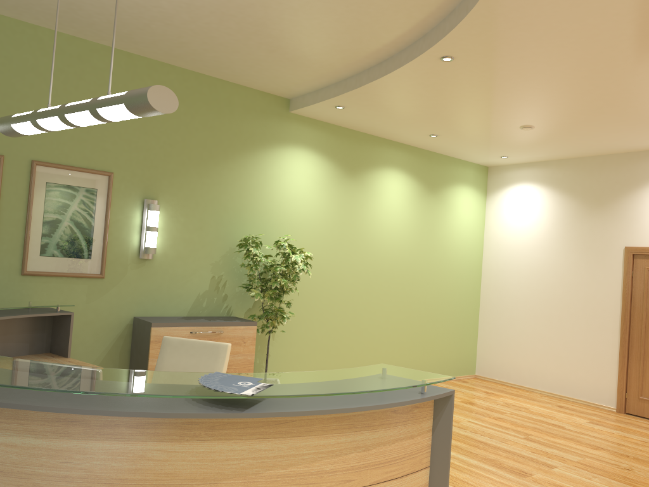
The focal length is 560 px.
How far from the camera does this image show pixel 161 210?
561 centimetres

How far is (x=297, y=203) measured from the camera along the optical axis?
6.65 meters

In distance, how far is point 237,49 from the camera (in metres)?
5.11

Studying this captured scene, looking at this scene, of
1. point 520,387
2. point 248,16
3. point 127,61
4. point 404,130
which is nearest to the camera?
point 248,16

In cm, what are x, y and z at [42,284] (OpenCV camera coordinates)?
(-248, 36, 494)

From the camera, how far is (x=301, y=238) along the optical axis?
669 centimetres

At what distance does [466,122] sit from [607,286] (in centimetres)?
302

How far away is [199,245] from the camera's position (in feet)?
19.3

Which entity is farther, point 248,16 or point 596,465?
point 596,465

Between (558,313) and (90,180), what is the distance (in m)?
6.27

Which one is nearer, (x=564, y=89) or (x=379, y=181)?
(x=564, y=89)

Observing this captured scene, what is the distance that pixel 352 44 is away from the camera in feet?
15.8

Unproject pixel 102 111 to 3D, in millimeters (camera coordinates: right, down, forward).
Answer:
(-1080, -643, 2733)

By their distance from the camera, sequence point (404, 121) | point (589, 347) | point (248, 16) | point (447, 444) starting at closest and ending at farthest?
point (447, 444) → point (248, 16) → point (404, 121) → point (589, 347)

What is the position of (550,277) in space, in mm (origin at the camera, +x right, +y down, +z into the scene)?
(3224, 484, 8019)

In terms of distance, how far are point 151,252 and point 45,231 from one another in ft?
3.05

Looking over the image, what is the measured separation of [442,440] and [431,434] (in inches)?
2.8

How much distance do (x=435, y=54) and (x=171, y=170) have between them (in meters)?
2.80

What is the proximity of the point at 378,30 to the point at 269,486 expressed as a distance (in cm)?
360

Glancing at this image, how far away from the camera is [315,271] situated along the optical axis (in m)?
6.83

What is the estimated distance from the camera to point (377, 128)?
702 cm

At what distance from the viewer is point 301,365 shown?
6.72 meters
